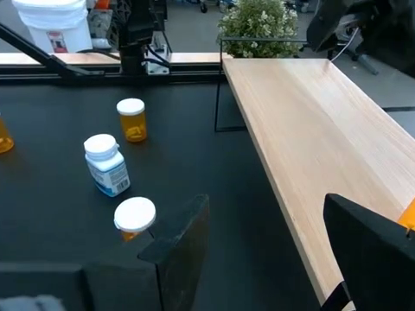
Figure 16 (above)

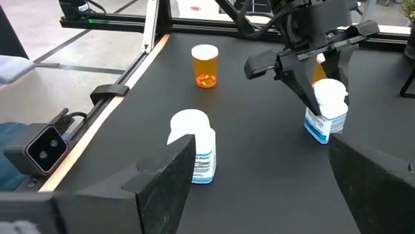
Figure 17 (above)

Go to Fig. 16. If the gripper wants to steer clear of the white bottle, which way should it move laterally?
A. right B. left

A

